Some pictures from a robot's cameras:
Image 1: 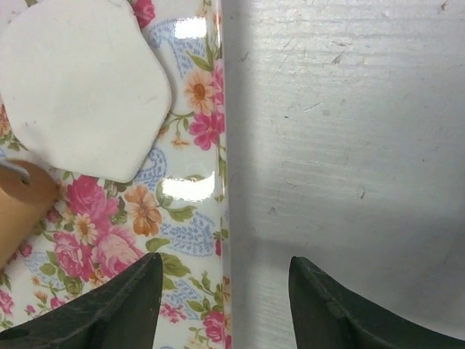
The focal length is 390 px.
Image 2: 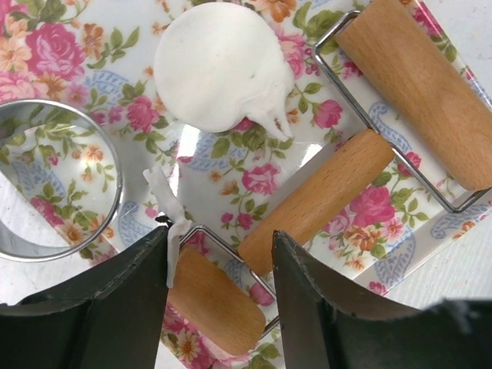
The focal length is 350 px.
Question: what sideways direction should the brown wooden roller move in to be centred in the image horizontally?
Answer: left

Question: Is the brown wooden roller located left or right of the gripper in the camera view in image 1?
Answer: left

